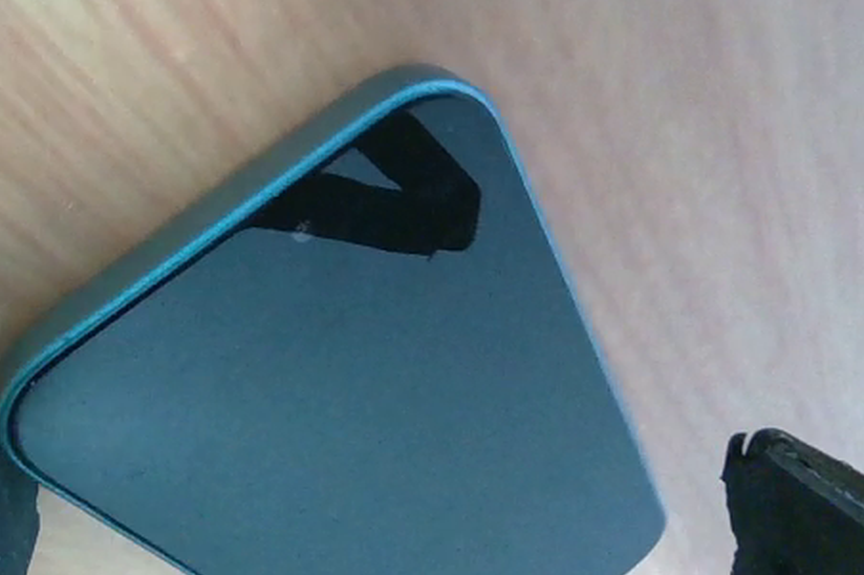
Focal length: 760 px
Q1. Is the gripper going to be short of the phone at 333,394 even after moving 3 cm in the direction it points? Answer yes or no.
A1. no

